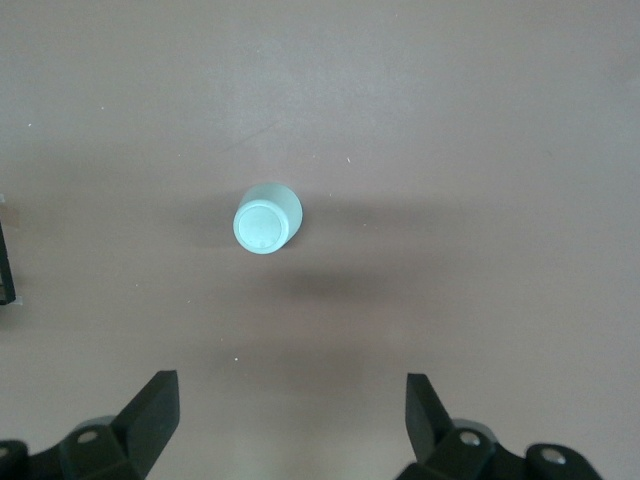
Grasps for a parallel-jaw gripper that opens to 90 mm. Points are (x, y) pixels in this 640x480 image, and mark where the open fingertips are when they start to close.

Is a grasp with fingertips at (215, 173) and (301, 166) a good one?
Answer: No

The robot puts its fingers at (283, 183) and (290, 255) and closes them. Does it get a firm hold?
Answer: Yes

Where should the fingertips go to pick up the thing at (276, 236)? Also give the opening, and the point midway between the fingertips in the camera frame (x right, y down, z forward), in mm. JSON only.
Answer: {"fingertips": [[236, 197], [298, 238]], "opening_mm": 78, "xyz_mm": [-58, -25, 412]}

